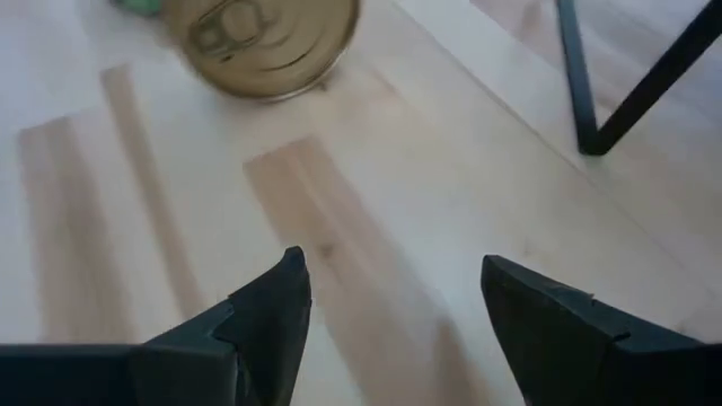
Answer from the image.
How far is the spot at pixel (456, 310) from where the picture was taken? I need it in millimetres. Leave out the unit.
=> 134
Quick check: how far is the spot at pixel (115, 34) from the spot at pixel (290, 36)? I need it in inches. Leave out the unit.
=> 4.9
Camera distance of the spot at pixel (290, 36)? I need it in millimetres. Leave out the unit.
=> 174
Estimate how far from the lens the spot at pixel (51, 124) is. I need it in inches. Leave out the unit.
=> 7.1
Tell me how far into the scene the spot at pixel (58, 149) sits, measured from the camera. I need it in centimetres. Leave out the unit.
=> 17.3
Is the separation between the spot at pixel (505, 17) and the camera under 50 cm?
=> Yes
